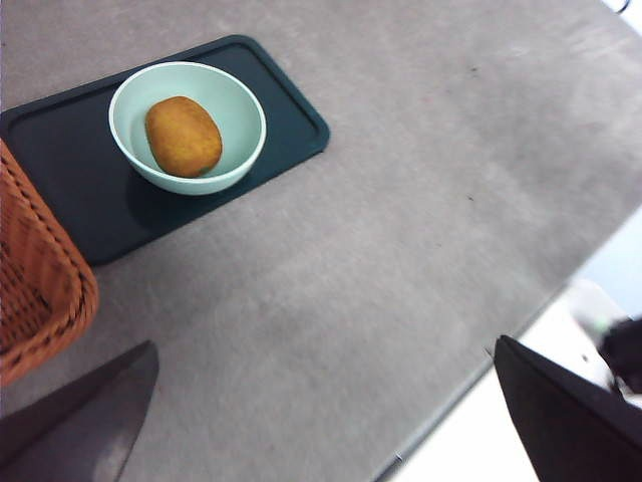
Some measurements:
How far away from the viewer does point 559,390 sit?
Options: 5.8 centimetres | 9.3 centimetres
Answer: 9.3 centimetres
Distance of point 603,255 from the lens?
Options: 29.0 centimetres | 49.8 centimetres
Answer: 49.8 centimetres
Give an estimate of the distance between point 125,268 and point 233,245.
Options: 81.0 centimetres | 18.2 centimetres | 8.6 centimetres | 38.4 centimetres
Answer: 8.6 centimetres
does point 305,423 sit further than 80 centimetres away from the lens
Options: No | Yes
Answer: No
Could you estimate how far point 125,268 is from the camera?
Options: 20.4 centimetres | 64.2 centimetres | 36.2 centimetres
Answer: 36.2 centimetres
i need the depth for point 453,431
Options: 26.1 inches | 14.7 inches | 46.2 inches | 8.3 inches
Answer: 14.7 inches
